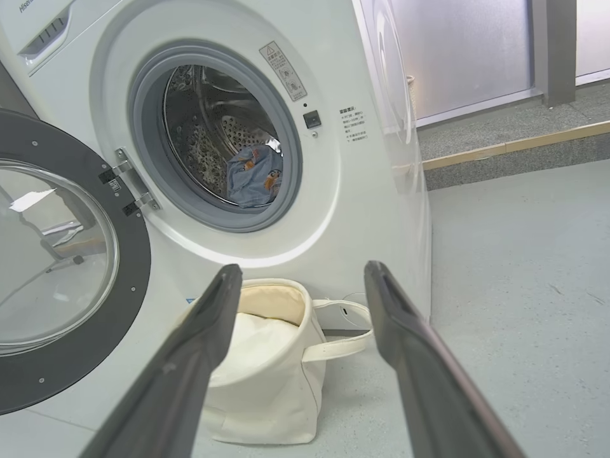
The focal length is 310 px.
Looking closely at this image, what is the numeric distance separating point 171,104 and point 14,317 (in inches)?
18.66

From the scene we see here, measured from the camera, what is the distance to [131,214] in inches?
24.27

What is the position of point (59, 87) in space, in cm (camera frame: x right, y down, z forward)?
(-44.4, -25.6, 54.4)

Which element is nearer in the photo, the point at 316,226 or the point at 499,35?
the point at 316,226

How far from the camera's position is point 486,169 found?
1.044m

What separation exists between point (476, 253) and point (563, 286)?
0.198m

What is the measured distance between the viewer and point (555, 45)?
99.6 cm

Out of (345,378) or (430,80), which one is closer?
(345,378)

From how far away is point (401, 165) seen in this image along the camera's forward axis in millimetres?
531

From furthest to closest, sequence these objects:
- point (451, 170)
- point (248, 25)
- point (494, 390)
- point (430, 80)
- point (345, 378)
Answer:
point (430, 80)
point (451, 170)
point (345, 378)
point (494, 390)
point (248, 25)

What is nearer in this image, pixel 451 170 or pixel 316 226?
pixel 316 226

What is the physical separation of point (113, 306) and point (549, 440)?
0.734 metres

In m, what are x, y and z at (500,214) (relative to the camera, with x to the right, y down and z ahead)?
(0.554, -0.042, 0.886)

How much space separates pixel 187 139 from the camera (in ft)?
2.350

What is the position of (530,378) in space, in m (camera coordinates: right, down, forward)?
(0.368, 0.244, 0.503)

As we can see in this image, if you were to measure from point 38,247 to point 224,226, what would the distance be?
0.309 meters

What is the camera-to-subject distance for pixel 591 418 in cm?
42.5

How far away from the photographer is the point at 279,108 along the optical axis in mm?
464

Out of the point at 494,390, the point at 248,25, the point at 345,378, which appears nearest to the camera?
the point at 248,25

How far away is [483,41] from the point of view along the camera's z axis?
1114 millimetres

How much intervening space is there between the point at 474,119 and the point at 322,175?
99.5 centimetres

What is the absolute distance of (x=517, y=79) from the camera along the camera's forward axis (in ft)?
3.800

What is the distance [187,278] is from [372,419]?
51.3cm
